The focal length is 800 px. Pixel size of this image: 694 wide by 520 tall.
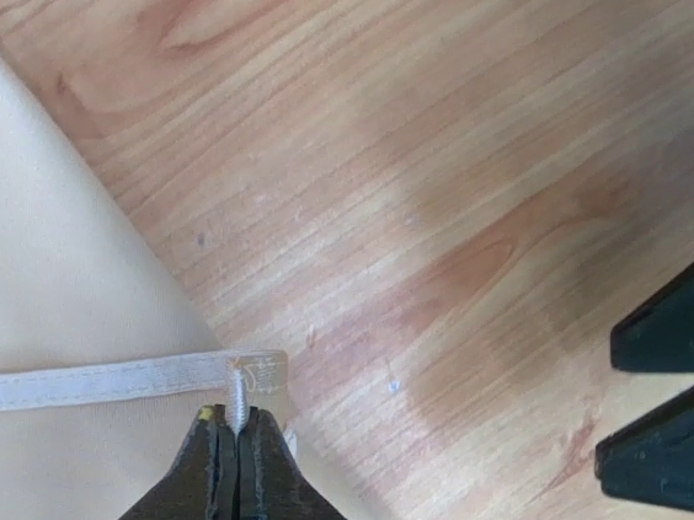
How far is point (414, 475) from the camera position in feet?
0.715

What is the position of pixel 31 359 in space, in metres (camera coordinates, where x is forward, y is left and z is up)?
(0.186, 0.077, -0.024)

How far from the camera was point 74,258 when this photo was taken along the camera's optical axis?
0.190 metres

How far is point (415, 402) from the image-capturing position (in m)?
0.219

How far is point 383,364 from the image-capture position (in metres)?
0.216

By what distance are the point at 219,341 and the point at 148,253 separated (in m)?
0.029

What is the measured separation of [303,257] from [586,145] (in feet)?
0.291

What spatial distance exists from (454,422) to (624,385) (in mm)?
54

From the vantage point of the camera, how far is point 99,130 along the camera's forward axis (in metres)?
0.194

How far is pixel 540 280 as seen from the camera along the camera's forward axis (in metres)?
0.232

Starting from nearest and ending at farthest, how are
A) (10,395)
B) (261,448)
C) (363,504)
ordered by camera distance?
(261,448)
(10,395)
(363,504)

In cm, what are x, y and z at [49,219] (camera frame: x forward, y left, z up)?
(18.9, 7.3, 1.0)

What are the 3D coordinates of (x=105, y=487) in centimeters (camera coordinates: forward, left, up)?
(19.0, 6.1, -5.7)

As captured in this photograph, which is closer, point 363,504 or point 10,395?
point 10,395

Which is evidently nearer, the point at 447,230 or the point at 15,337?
the point at 15,337

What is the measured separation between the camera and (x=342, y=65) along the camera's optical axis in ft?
0.706

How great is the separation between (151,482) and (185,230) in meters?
0.064

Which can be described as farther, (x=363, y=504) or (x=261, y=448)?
(x=363, y=504)

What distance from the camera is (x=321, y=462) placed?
0.687ft

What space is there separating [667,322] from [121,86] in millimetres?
150

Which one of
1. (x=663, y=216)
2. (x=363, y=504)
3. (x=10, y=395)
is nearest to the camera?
(x=10, y=395)

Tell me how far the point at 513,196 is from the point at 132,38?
0.110 metres

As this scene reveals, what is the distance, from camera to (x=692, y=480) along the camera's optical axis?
0.168 meters
